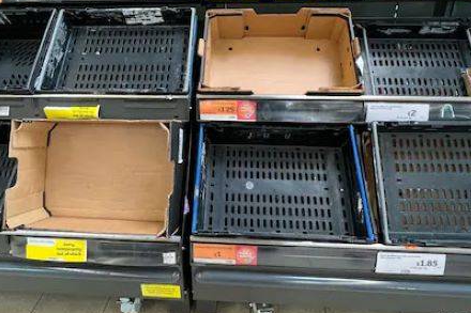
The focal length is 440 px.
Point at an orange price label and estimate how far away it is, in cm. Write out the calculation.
Location: (225, 254)
Edge pixels: (193, 252), (256, 255)
Size in pixels = √((256 - 193)² + (255 - 252)²) = 63 px
Physical size ≈ 12.7 cm
Depth = focal length × physical size / size in pixels = 440 × 12.7 / 63 = 88.7 cm
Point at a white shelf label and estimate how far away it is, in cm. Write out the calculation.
Location: (410, 263)
Edge pixels: (377, 262), (445, 264)
Size in pixels = √((445 - 377)² + (264 - 262)²) = 68 px
Physical size ≈ 13.4 cm
Depth = focal length × physical size / size in pixels = 440 × 13.4 / 68 = 86.7 cm
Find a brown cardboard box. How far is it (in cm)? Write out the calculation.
Location: (90, 176)
Edge pixels: (17, 176), (173, 176)
Size in pixels = 173 - 17 = 156 px
Physical size ≈ 39.5 cm
Depth = focal length × physical size / size in pixels = 440 × 39.5 / 156 = 111.4 cm
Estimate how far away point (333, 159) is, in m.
1.078
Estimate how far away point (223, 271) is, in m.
0.911
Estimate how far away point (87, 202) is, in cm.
111.1
